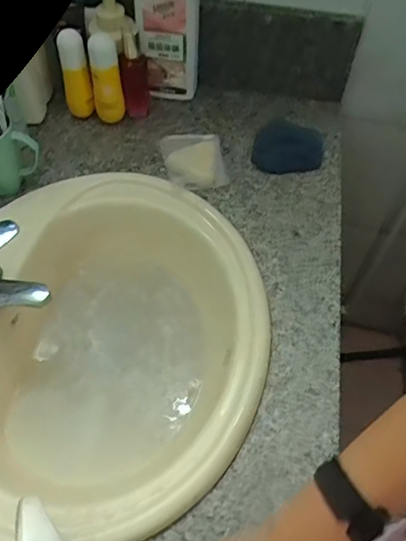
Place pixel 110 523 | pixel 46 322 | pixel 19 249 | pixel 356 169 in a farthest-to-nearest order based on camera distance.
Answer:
pixel 356 169
pixel 19 249
pixel 46 322
pixel 110 523

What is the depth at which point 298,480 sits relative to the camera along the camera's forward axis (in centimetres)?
57.1

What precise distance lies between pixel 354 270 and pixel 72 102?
31.03 inches

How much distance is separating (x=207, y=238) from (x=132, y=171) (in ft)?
0.584

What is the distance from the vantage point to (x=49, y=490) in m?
0.601

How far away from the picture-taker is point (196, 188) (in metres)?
0.793

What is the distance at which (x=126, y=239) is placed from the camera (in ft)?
2.609

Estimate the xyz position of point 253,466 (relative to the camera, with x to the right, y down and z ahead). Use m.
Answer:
(0.057, 0.222, 0.574)

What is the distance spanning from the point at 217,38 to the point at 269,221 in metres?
0.337

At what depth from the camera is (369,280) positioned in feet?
4.251

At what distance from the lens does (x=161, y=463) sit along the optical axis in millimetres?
631

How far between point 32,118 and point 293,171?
438 millimetres

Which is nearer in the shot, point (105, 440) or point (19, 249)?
point (105, 440)

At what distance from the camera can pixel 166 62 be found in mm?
846

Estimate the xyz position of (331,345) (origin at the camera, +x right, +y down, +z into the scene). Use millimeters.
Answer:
(165, 97, 658)

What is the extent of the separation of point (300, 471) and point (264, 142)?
0.531 m

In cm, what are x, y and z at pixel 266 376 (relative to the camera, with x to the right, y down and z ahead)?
(8.0, 13.3, 63.7)

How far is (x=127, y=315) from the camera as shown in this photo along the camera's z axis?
2.452ft

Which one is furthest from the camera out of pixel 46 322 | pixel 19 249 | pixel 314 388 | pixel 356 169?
pixel 356 169

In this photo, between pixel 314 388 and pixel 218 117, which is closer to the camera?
pixel 314 388

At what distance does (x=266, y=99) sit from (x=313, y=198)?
8.67 inches

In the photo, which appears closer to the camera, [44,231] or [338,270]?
[338,270]

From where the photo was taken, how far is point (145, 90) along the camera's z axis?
850 millimetres
